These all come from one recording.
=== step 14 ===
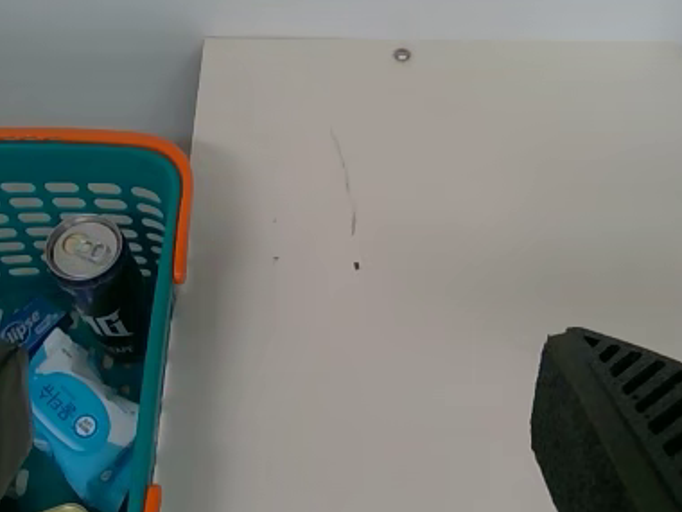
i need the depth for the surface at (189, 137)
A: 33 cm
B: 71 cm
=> B: 71 cm
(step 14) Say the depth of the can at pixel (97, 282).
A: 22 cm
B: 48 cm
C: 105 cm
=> B: 48 cm
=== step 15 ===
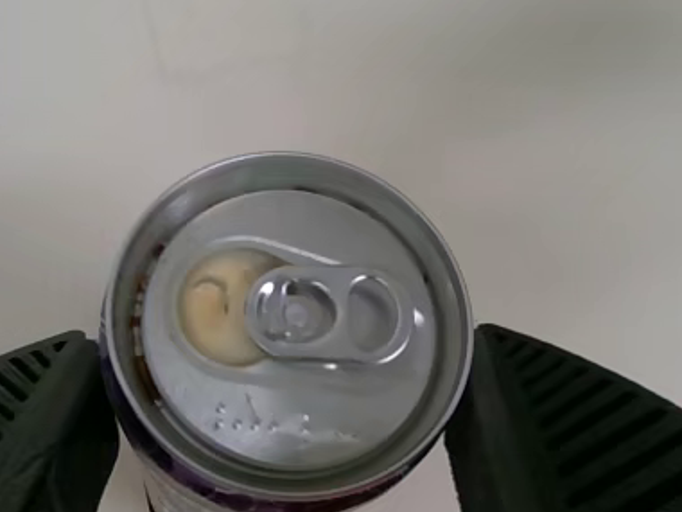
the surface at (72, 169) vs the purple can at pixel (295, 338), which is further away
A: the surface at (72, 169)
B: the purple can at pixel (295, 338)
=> A: the surface at (72, 169)
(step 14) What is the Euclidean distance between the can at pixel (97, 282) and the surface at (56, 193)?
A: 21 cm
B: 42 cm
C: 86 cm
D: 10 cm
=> D: 10 cm
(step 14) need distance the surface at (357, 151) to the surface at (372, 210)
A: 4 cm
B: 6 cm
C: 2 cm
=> B: 6 cm
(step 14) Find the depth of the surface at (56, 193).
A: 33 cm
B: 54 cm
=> B: 54 cm
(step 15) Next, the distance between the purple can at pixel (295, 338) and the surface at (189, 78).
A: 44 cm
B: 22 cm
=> B: 22 cm
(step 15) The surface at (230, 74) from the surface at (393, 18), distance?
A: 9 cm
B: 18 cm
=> A: 9 cm
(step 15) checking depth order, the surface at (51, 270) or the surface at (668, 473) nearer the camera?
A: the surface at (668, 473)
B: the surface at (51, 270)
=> A: the surface at (668, 473)
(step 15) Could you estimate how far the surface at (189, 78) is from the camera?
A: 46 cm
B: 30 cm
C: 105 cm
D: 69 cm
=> B: 30 cm
